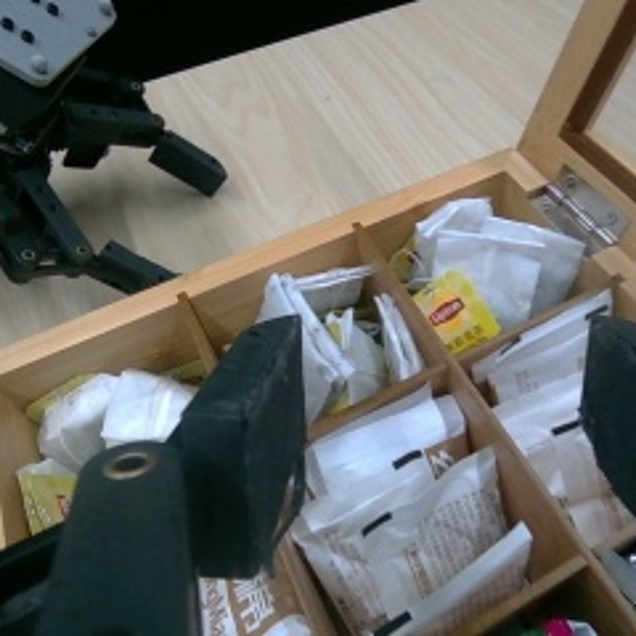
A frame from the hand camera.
If you were moving the hinge instead, would you move it left or right, as the camera sees it, to put it dead centre?
Options: right | left
left
If this photo were printed across a two-page spread, which page would the hinge be on, left or right?
Options: right | left
right
